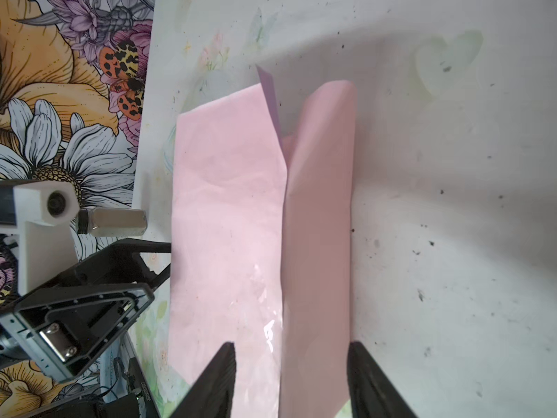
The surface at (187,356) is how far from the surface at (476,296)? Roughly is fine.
roughly 8 in
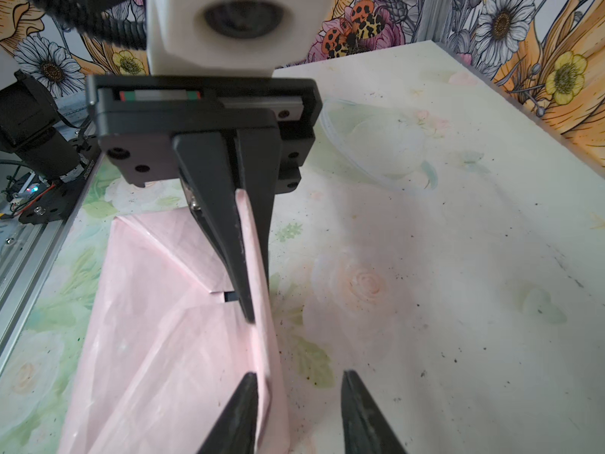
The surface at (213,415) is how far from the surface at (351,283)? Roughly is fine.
roughly 8 in
